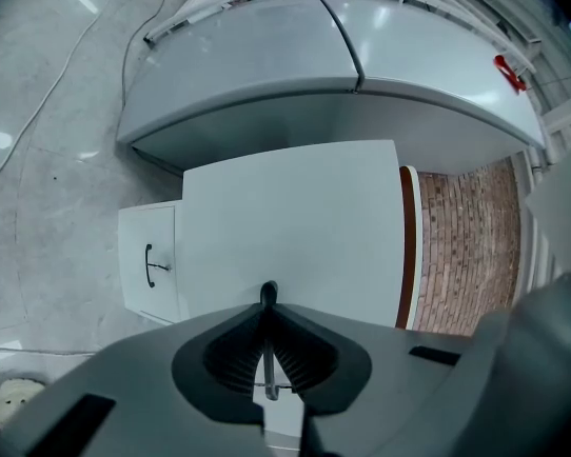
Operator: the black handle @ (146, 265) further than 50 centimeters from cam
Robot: No
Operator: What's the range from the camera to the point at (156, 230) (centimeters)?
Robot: Approx. 34.0 centimeters
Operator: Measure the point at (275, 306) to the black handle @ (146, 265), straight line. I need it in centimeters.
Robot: Approx. 42.4 centimeters
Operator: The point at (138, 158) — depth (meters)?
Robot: Approx. 0.429 meters
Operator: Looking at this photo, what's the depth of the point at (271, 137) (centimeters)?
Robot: Approx. 45.4 centimeters
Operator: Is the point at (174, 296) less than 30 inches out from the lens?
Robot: Yes
